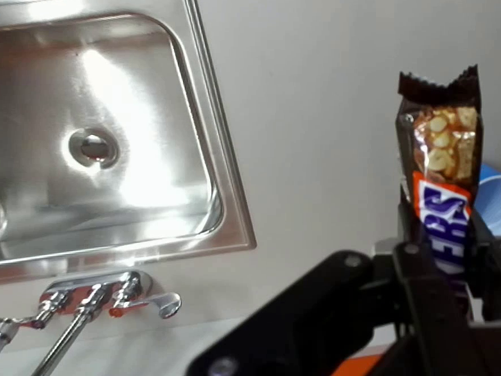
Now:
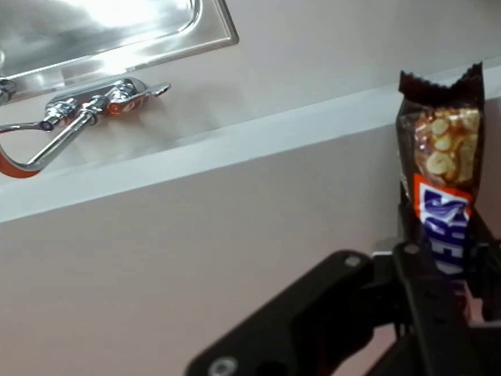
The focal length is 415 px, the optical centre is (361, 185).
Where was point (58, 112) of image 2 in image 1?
[52, 305]
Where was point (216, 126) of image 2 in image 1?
[217, 319]
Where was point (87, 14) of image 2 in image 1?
[106, 193]
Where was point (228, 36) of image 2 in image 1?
[246, 243]
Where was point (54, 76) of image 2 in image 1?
[58, 263]
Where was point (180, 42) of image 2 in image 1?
[196, 244]
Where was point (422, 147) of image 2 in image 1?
moved
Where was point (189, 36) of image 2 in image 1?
[206, 239]
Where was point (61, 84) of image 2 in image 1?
[63, 271]
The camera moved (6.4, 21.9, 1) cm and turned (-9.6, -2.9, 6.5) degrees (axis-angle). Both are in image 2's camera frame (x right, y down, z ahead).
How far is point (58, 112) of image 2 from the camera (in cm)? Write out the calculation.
In image 1: (52, 305)
Lens distortion: small
Corrected for the turn = (52, 305) rotated by (9.6, 2.9, -6.5) degrees = (105, 260)
Disparity in y = 260 - 112 = 148 px
Pixels from centre = 260 - 185 = 75 px
Depth = (focal length * move down - pixels from centre * move ahead) / disparity = (415 * 21.9 - 75 * 1) / 148 = (9088.5 - 75) / 148 = 9013.5 / 148 = 60.9 cm
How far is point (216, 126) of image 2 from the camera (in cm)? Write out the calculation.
In image 1: (217, 319)
Lens distortion: small
Corrected for the turn = (217, 319) rotated by (9.6, 2.9, -6.5) degrees = (257, 257)
Disparity in y = 257 - 126 = 131 px
Pixels from centre = 257 - 185 = 72 px
Depth = (focal length * move down - pixels from centre * move ahead) / disparity = (415 * 21.9 - 72 * 1) / 131 = (9088.5 - 72) / 131 = 9016.5 / 131 = 68.8 cm
